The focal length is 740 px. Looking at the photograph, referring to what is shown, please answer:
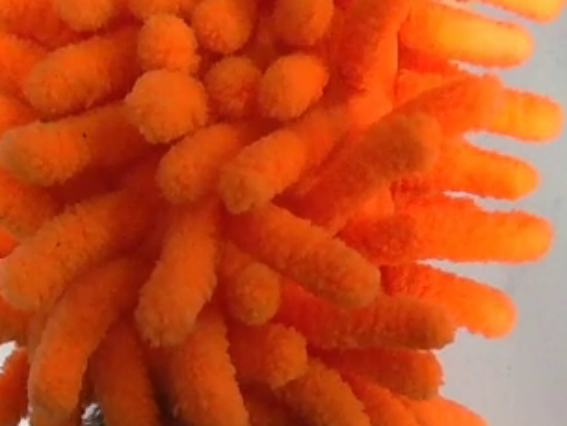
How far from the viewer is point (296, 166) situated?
9.4 centimetres

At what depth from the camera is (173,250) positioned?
0.309ft

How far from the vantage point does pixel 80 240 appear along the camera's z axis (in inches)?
3.64

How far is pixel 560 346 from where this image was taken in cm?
51.4

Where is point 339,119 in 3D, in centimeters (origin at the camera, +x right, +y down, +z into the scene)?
(0.7, -1.2, 10.0)

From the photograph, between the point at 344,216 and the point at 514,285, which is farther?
the point at 514,285

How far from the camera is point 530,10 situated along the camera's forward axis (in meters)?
0.117

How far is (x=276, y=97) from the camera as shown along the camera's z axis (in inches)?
3.71

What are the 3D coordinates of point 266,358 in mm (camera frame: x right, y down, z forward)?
(-2, 19, 97)

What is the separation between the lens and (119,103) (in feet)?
0.325

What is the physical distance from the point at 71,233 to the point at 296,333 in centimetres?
3.3

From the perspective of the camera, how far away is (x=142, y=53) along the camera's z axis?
96 mm

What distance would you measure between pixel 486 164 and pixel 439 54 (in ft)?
0.055

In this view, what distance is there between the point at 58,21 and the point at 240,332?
0.158 feet

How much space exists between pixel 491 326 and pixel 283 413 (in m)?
0.033

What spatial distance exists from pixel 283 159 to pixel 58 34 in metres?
0.036

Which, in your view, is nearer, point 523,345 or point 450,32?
point 450,32

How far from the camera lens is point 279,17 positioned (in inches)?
3.79

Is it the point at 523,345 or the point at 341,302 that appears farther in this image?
the point at 523,345

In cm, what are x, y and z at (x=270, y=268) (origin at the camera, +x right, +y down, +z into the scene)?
(-0.2, 0.7, 9.7)

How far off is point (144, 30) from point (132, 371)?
0.146ft
